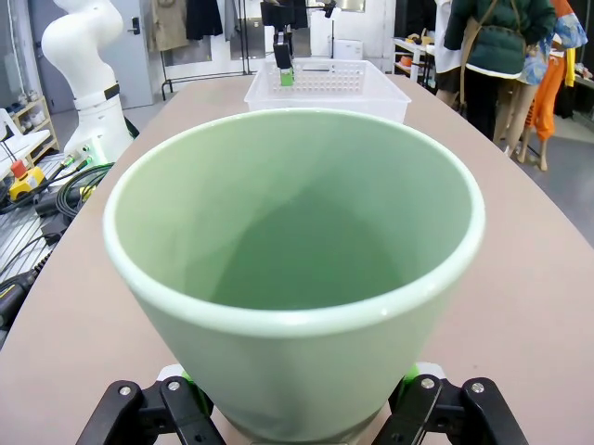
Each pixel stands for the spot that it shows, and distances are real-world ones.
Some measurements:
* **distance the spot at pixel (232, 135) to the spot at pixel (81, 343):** 0.21 metres
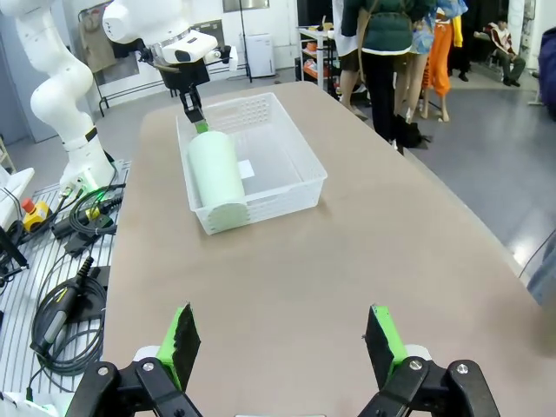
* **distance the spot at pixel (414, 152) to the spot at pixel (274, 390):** 2.29 metres
